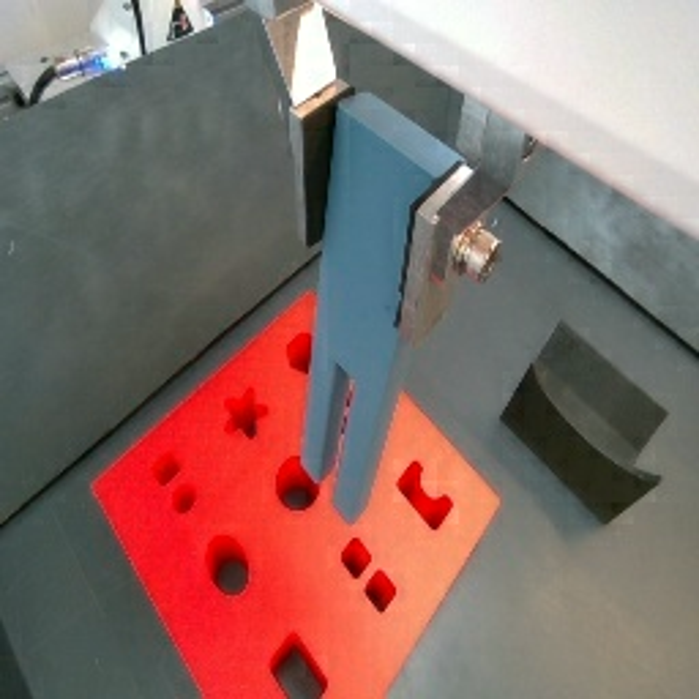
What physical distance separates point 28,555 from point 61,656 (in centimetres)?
7.1

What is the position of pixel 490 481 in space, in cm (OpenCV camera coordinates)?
(14.1, 9.2, 40.5)

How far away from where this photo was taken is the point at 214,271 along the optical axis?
0.436 meters

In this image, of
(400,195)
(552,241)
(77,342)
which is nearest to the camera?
(400,195)

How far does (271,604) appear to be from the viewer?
0.973ft

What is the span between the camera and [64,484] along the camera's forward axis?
1.210 ft

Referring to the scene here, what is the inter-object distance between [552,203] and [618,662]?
1.334 feet

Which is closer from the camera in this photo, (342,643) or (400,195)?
(400,195)

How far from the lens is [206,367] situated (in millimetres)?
433

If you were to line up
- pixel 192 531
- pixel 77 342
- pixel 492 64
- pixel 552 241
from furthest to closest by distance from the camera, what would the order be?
1. pixel 552 241
2. pixel 77 342
3. pixel 192 531
4. pixel 492 64

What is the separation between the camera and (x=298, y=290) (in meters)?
0.489

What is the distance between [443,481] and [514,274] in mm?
275

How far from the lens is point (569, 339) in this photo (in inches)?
17.64

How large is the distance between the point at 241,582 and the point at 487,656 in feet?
0.656

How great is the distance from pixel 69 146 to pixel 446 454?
0.372m

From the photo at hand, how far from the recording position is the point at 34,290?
34.8 cm

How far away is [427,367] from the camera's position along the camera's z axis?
0.459m

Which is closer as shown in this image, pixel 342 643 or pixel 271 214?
pixel 342 643

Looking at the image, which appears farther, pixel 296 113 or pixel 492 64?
pixel 296 113

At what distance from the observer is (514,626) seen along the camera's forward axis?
1.143 ft

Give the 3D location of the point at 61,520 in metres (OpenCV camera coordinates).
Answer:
(-0.235, 0.106, 0.356)

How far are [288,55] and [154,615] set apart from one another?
1.072ft

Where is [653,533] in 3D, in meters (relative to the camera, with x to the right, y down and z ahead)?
(0.291, 0.127, 0.394)
